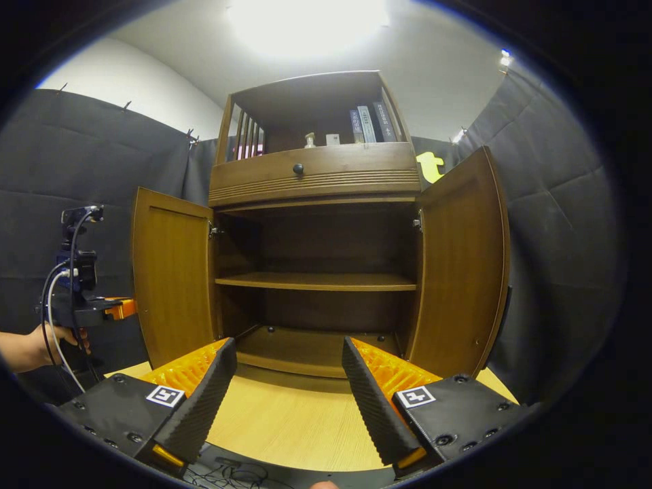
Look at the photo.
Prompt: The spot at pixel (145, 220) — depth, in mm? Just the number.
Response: 311

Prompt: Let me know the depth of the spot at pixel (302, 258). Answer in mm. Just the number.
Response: 854

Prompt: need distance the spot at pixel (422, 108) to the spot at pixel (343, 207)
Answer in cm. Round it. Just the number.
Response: 143

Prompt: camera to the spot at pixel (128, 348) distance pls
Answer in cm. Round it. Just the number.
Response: 60

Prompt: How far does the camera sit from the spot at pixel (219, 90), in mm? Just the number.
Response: 1209

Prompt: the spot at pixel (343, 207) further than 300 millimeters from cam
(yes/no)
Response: Yes.

